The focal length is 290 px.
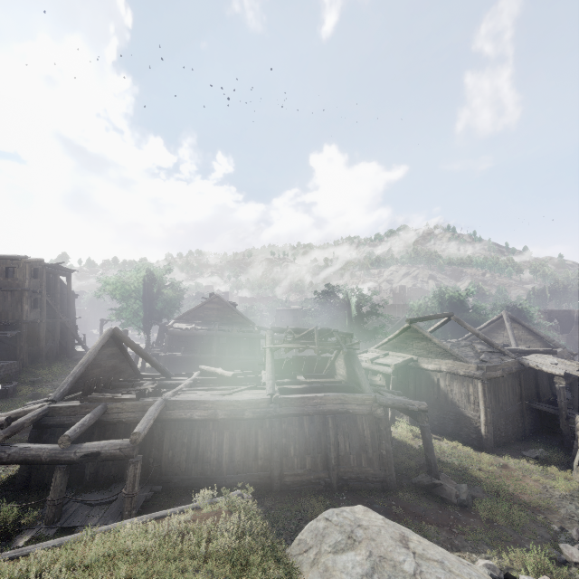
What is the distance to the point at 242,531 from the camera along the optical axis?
16.8 ft

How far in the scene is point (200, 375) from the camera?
20453mm

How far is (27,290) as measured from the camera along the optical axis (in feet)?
84.1

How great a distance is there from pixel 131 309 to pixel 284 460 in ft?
109

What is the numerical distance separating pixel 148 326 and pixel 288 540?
35989mm

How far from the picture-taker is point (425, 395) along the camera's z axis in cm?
2048

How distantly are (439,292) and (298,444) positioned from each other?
33.9 meters

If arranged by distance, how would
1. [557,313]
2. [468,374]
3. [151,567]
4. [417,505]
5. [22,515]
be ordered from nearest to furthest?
[151,567] < [22,515] < [417,505] < [468,374] < [557,313]

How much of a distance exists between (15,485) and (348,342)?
51.8 ft

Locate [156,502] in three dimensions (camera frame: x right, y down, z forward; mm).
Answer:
(-4836, 7722, 10492)

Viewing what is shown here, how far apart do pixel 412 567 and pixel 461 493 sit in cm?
651

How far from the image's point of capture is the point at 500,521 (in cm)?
1035

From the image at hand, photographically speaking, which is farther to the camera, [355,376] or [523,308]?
[523,308]

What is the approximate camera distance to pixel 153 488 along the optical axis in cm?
1116

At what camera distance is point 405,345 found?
73.1 ft

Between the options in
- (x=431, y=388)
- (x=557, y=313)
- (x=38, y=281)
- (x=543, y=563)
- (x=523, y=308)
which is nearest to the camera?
(x=543, y=563)

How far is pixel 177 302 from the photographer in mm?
43219

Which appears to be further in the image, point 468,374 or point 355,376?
point 468,374

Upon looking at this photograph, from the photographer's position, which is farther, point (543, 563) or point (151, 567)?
point (543, 563)

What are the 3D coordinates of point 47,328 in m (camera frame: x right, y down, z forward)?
(-26.37, 4.29, 31.55)

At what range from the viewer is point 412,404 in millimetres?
13016

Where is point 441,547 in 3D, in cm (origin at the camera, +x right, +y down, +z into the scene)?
(438, 746, 836)

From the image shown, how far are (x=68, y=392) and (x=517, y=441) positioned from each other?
84.0 feet
